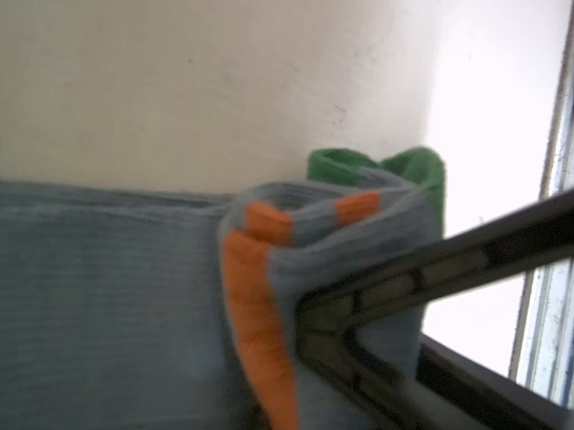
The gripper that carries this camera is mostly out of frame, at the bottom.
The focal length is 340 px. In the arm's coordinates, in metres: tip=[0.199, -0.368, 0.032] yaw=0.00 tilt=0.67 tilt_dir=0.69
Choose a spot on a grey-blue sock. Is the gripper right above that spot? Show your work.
Grey-blue sock: at (49, 346)
Spot straight below the gripper: (324, 426)
Gap right in the picture ≈ -0.060 m
Gap up in the picture ≈ 0.028 m
Picture right, in the arm's axes = (cos(yaw), sin(yaw)) = (cos(0.00), sin(0.00)) = (1.000, 0.000)
Picture up, in the arm's axes = (-sin(yaw), cos(yaw)) = (0.000, 1.000)
Move = gap right × picture right + gap up × picture up = -0.060 × (1.000, 0.000) + 0.028 × (0.000, 1.000) = (-0.060, 0.028) m
Goal = tip + move = (0.199, -0.368) + (-0.060, 0.028) = (0.139, -0.340) m
Length of the move = √((-0.060)² + 0.028²) = 0.066 m
Lined up (within 0.02 m)? 0.066 ≥ 0.02, so no
